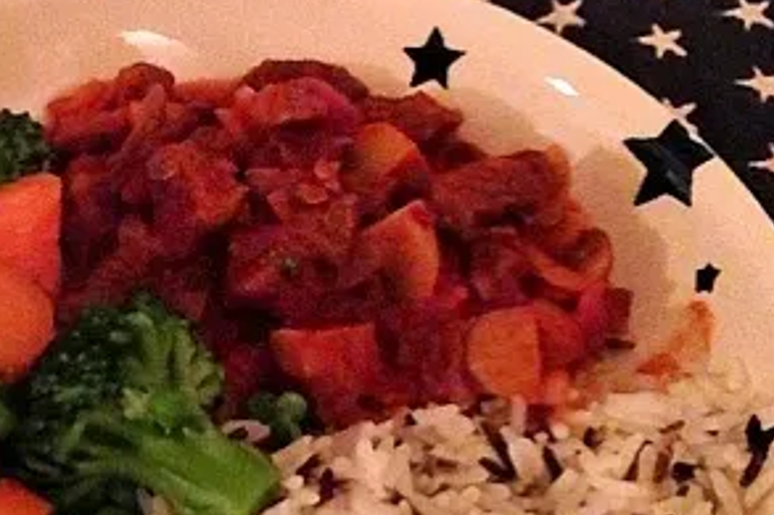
What's the distance from my viewpoint to the surface at (696,439) in cm? -> The surface at (696,439) sits about 49.8 cm away.
Please estimate how far the surface at (696,439) lies from the broccoli floret at (138,418). Measure in cm. -> Around 11.3 cm.
The broccoli floret at (138,418) — depth in cm? -> Somewhere near 49.1 cm.
need distance the surface at (690,373) to the surface at (571,117)
Measure in cm. -> I get 6.7 cm.
Looking at this photo, what's the depth of the surface at (690,373) in cm? -> About 51.4 cm.
The surface at (442,281) is how far from the camera in cm? -> Roughly 52.1 cm from the viewpoint.
Say the depth of the surface at (571,117). Measure in cm. -> I'd say 54.7 cm.
